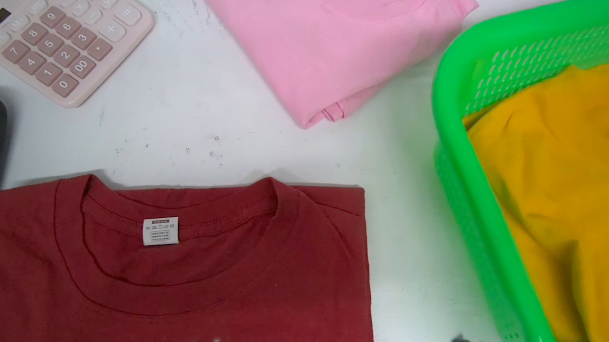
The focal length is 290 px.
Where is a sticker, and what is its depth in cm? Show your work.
Location: (160, 230)
Endpoints: (142, 232), (177, 230)
Size in pixels = sqrt((177 - 142)^2 + (232 - 230)^2) = 35 px
Real size ≈ 2.7 cm
Distance from the camera = focal length * real size / size in pixels = 290 * 2.7 / 35 = 22.4 cm
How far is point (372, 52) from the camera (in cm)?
28.0
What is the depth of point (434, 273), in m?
0.24
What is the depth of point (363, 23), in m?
0.29
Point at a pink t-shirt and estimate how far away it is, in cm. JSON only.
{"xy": [332, 19], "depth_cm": 28.8}
